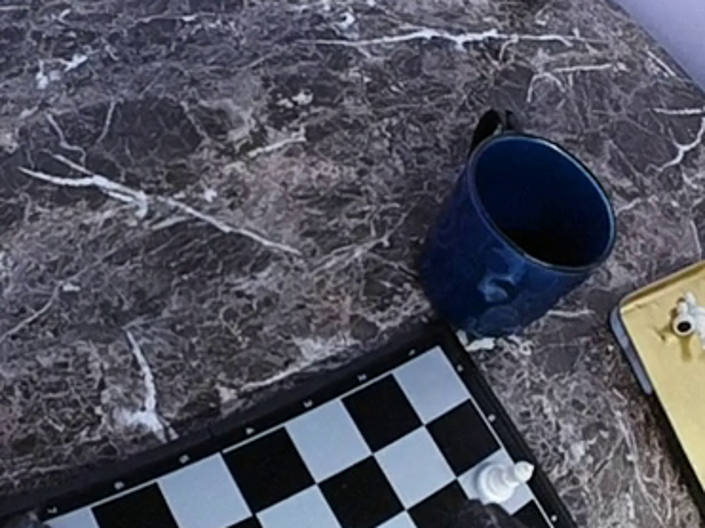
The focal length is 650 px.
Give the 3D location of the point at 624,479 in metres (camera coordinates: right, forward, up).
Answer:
(0.164, 0.355, -0.128)

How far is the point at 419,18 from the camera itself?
52.9 cm

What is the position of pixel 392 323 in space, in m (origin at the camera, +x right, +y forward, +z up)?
(0.022, 0.364, -0.033)

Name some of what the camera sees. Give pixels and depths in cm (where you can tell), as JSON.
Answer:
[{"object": "desk", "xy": [130, 124], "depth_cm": 38.4}, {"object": "blue mug", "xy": [517, 234]}]

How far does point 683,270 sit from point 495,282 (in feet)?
0.675

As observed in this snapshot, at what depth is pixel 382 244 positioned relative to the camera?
1.284 ft

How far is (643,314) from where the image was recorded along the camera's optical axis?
42.3 centimetres

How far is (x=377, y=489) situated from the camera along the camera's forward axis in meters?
0.295

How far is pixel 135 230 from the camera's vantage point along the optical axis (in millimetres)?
347

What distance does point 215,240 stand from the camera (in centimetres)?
35.9

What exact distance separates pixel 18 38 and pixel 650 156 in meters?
0.514

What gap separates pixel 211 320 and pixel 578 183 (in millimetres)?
215

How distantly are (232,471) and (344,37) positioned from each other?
0.344 m

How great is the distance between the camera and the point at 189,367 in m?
0.317

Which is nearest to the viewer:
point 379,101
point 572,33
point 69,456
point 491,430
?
point 69,456

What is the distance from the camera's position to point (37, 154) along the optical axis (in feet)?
1.154

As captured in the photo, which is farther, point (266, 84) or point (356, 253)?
point (266, 84)

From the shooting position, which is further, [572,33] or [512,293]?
[572,33]
